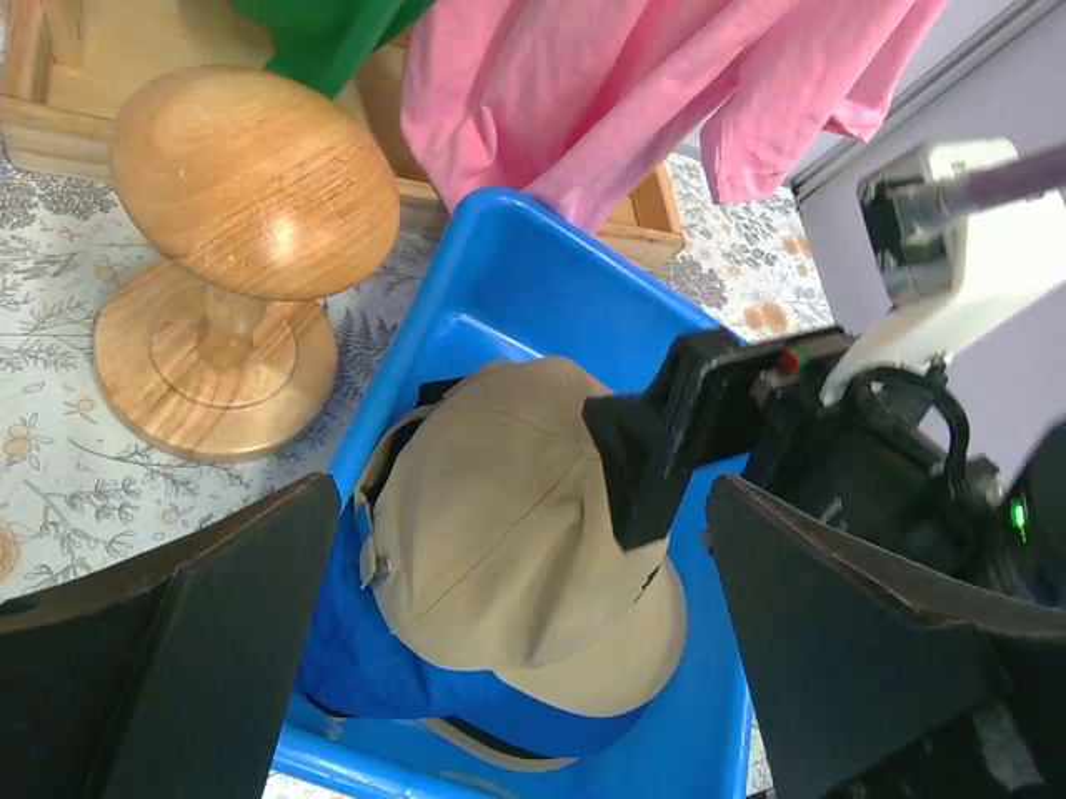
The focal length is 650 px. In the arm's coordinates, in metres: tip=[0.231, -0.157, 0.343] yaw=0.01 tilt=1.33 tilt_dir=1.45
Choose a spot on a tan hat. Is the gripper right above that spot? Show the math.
Tan hat: at (493, 561)
Where the gripper would land: (276, 623)
Gap right in the picture ≈ 0.073 m
Gap up in the picture ≈ 0.018 m
Picture right, in the arm's axes = (cos(yaw), sin(yaw)) = (cos(0.01), sin(0.01)) = (1.000, 0.010)
Picture up, in the arm's axes = (-sin(yaw), cos(yaw)) = (-0.010, 1.000)
Move = gap right × picture right + gap up × picture up = 0.073 × (1.000, 0.010) + 0.018 × (-0.010, 1.000) = (0.073, 0.019) m
Target = tip + move = (0.231, -0.157) + (0.073, 0.019) = (0.304, -0.138) m
Length of the move = √(0.073² + 0.019²) = 0.075 m
Lined up (within 0.02 m)? 0.075 ≥ 0.02, so no
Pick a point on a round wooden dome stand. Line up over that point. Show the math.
Round wooden dome stand: at (264, 195)
Where the gripper would land: (276, 623)
Gap right in the picture ≈ -0.065 m
Gap up in the picture ≈ 0.144 m
Picture right, in the arm's axes = (cos(yaw), sin(yaw)) = (cos(0.01), sin(0.01)) = (1.000, 0.010)
Picture up, in the arm's axes = (-sin(yaw), cos(yaw)) = (-0.010, 1.000)
Move = gap right × picture right + gap up × picture up = -0.065 × (1.000, 0.010) + 0.144 × (-0.010, 1.000) = (-0.066, 0.143) m
Target = tip + move = (0.231, -0.157) + (-0.066, 0.143) = (0.165, -0.014) m
Length of the move = √((-0.066)² + 0.143²) = 0.157 m
Already lined up (within 0.02 m)? 0.157 ≥ 0.02, so no
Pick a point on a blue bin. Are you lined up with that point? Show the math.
Blue bin: at (520, 287)
Where the gripper would land: (276, 623)
Gap right in the picture ≈ 0.140 m
Gap up in the picture ≈ 0.268 m
Picture right, in the arm's axes = (cos(yaw), sin(yaw)) = (cos(0.01), sin(0.01)) = (1.000, 0.010)
Picture up, in the arm's axes = (-sin(yaw), cos(yaw)) = (-0.010, 1.000)
Move = gap right × picture right + gap up × picture up = 0.140 × (1.000, 0.010) + 0.268 × (-0.010, 1.000) = (0.137, 0.269) m
Target = tip + move = (0.231, -0.157) + (0.137, 0.269) = (0.368, 0.112) m
Length of the move = √(0.137² + 0.269²) = 0.302 m
Lined up (within 0.02 m)? 0.302 ≥ 0.02, so no
